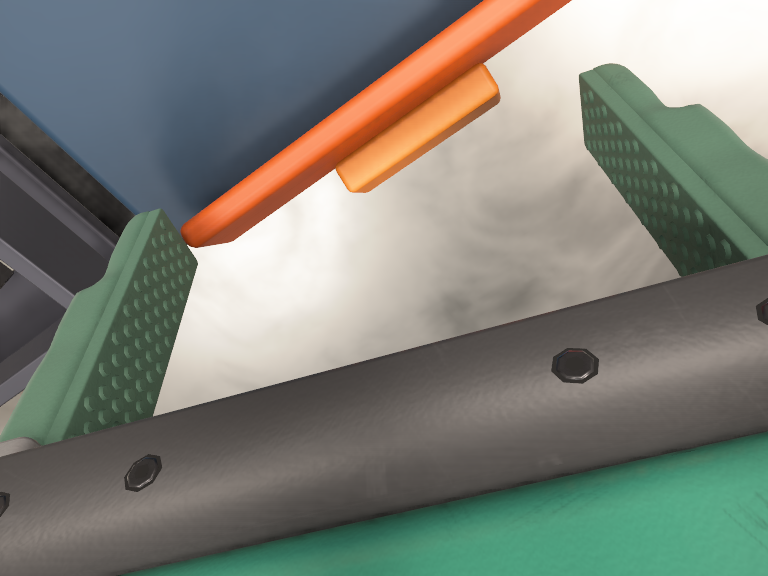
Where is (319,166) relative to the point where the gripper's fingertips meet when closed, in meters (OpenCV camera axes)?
(-0.014, -0.004, 0.007)

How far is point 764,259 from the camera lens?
62 millimetres

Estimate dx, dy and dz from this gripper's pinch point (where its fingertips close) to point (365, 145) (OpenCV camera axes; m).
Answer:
(-0.002, -0.011, 0.011)

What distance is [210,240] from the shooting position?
0.536 ft

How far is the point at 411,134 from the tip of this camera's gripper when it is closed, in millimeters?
18

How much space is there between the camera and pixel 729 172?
9.3 cm

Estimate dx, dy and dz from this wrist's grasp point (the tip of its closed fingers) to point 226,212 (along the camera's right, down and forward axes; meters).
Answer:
(-0.040, 0.009, 0.007)

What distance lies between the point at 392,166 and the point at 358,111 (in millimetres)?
22

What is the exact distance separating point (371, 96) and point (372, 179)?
2.6 centimetres

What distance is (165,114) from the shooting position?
0.157m

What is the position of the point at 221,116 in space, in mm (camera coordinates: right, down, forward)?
(-45, -47, 158)

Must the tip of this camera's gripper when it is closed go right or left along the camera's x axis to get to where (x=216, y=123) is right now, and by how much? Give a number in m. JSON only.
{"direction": "left", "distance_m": 0.043}

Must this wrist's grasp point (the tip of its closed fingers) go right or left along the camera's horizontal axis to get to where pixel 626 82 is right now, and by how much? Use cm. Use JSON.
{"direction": "right", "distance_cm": 5.6}

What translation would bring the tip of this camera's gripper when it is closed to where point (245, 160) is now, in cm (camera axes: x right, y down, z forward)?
(-3.7, -0.8, 1.6)

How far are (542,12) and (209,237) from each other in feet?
0.347

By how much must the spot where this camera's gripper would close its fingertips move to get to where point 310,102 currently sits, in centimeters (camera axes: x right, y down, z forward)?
(-1.7, -2.2, 0.8)

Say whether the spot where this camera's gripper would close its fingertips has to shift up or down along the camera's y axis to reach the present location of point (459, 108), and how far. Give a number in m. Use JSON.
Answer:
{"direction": "up", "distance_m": 0.019}

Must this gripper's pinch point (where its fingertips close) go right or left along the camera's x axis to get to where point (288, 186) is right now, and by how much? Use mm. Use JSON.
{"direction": "left", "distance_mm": 23}

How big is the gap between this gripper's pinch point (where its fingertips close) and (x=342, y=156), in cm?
1.6

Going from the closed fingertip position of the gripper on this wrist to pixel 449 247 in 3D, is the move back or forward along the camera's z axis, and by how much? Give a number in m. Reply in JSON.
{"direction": "forward", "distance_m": 0.124}
